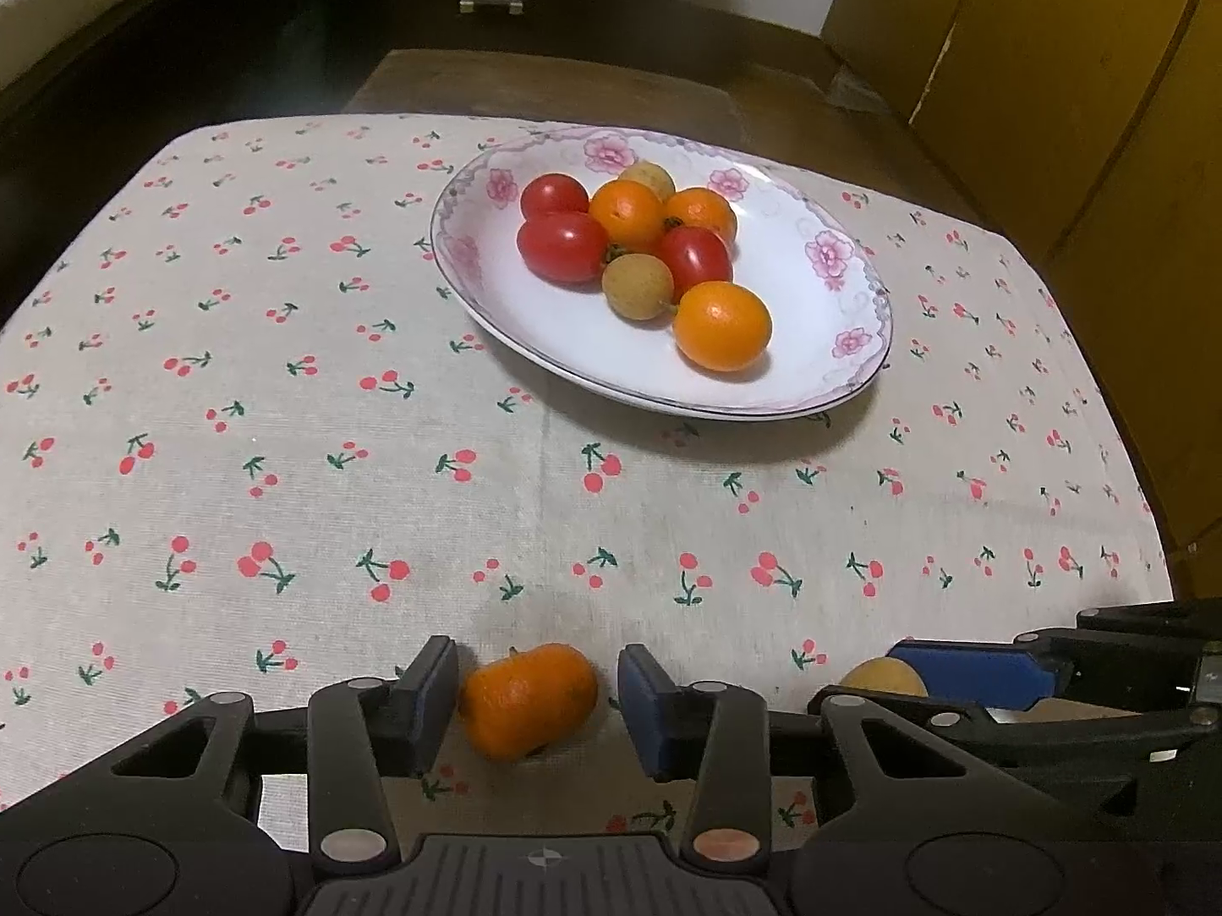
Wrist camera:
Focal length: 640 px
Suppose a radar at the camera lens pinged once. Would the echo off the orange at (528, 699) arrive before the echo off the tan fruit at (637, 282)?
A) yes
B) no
A
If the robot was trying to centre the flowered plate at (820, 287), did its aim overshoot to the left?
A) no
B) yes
B
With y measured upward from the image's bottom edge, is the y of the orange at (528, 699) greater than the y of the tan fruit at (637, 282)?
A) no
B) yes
A
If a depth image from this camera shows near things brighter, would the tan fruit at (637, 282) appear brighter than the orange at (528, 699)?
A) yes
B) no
B
